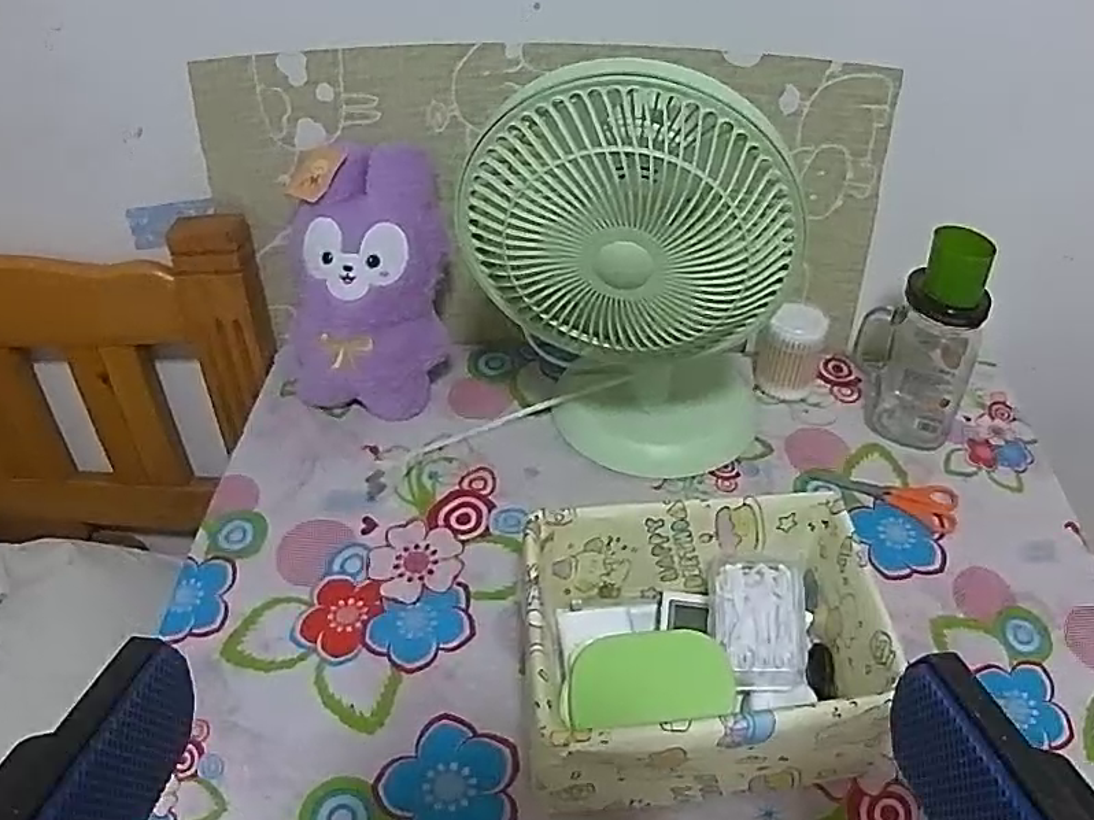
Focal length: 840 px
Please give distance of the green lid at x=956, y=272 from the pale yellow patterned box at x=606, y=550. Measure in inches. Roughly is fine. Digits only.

13

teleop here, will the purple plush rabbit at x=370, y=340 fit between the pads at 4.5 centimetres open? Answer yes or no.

No.

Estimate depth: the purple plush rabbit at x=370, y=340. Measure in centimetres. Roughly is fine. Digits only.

67

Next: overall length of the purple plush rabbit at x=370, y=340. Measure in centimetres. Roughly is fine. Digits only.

22

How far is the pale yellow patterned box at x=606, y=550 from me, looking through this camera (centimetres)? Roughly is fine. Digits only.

51

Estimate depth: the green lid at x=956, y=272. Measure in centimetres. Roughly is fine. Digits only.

58

